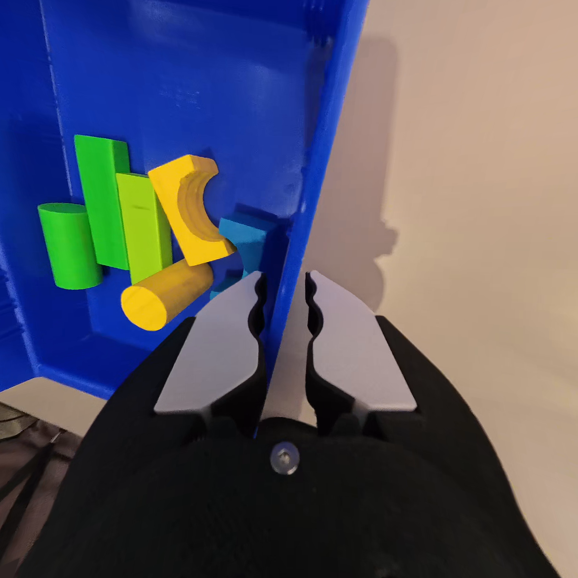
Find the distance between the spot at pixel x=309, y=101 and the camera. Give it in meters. 0.136 m
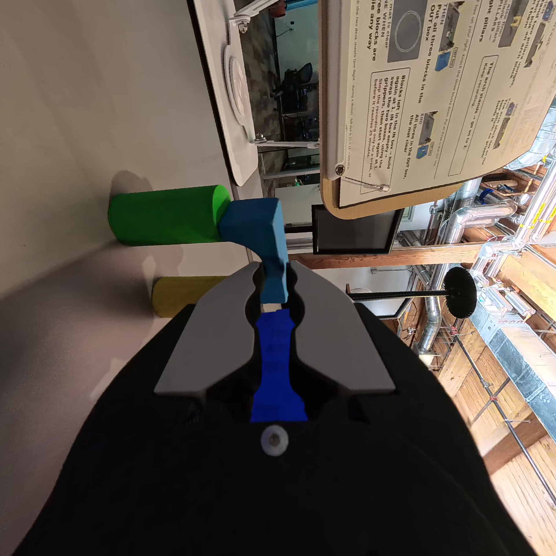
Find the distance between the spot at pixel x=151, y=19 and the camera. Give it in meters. 0.165 m
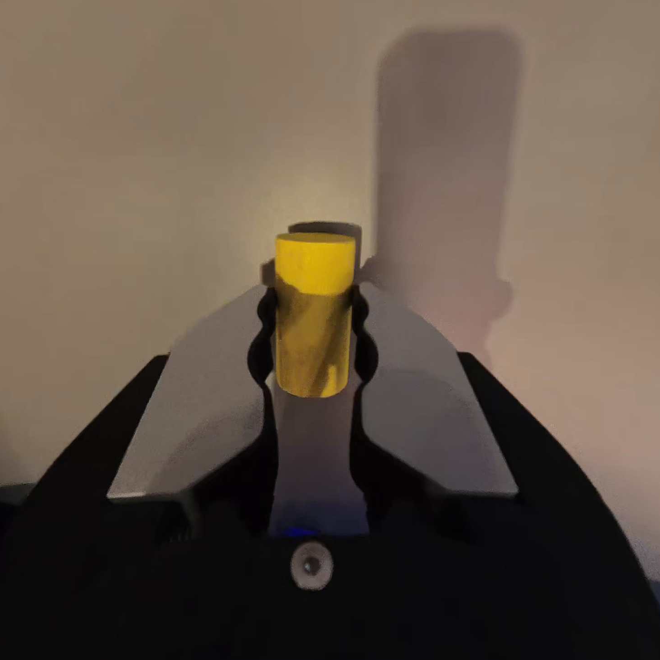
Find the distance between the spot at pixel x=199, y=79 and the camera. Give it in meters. 0.131 m
